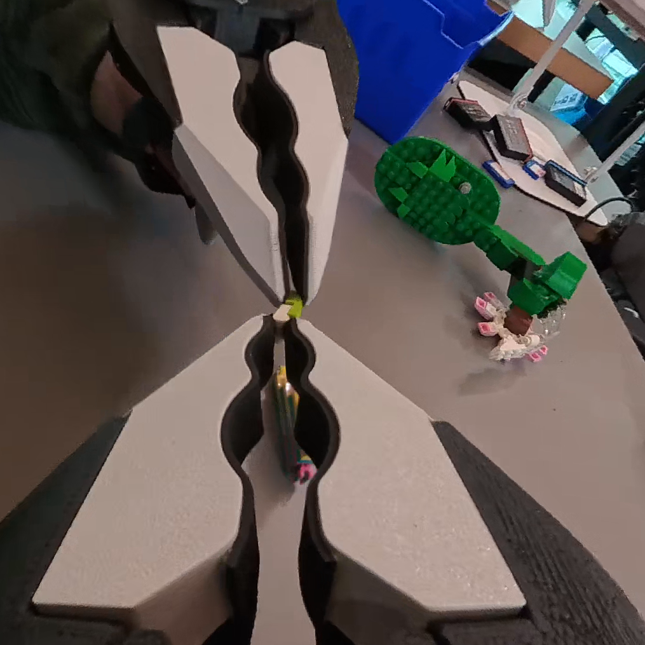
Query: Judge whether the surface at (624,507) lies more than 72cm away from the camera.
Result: No
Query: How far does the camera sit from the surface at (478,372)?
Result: I'd say 13.3in.
